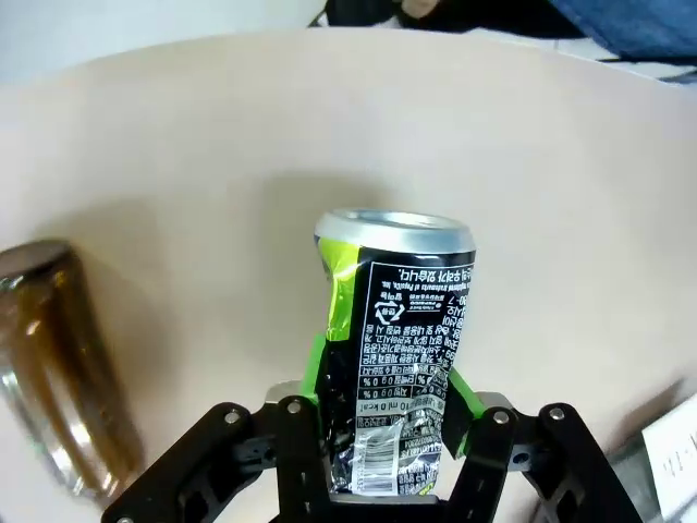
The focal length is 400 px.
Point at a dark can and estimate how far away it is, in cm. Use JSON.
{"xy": [398, 267], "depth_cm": 10.4}
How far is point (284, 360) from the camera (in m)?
0.186
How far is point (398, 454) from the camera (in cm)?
11.6
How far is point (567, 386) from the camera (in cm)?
25.8
